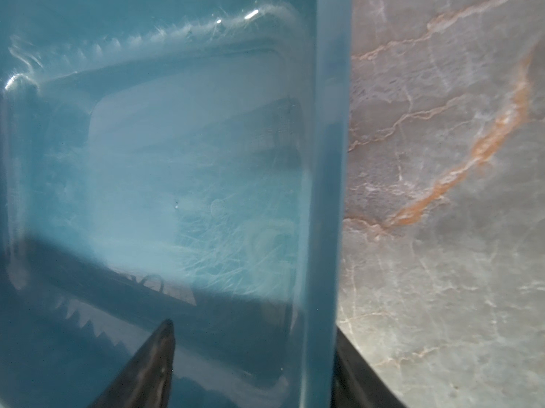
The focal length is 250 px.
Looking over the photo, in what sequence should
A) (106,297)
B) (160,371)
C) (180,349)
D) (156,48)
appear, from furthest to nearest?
(106,297) → (180,349) → (156,48) → (160,371)

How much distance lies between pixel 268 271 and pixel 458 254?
85 millimetres

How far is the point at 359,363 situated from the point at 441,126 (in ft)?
0.31

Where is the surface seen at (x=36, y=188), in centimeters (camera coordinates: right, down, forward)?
(-21.4, -1.3, 19.8)

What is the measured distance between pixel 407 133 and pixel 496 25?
0.04m

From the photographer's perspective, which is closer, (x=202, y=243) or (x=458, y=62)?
(x=458, y=62)

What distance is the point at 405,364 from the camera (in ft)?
0.42

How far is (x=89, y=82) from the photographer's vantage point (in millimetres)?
160

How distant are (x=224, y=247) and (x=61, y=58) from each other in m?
0.18

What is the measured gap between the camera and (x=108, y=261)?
0.18 meters

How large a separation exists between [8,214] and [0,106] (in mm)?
95

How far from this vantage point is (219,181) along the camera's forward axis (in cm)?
13.8

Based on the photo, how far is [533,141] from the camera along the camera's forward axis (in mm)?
105

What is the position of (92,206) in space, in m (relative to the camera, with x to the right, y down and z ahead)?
(-0.140, 0.001, 0.176)

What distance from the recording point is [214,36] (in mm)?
125

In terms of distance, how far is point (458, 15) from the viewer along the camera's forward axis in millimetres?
107

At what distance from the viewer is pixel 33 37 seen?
150 mm

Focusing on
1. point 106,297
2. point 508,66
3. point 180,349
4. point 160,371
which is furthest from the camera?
point 106,297

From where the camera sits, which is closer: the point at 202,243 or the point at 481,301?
the point at 481,301

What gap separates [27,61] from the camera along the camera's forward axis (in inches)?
6.65

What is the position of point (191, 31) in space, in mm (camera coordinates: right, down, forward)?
(-44, -88, 128)

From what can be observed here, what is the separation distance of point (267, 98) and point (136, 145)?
94 mm
